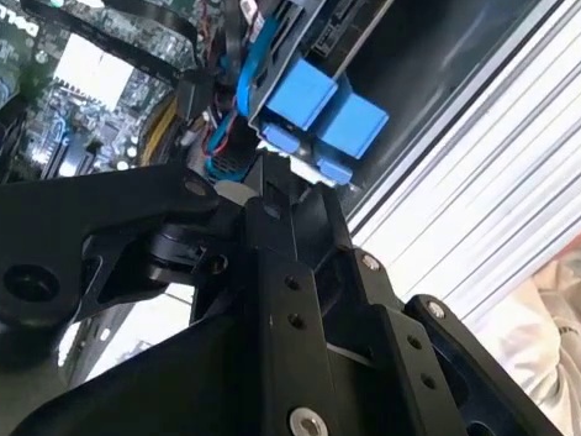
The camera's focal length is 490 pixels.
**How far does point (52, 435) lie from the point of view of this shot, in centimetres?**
Approx. 5.5 centimetres.

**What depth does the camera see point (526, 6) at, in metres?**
Approx. 0.199 metres.

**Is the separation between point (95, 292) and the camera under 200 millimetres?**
Yes.

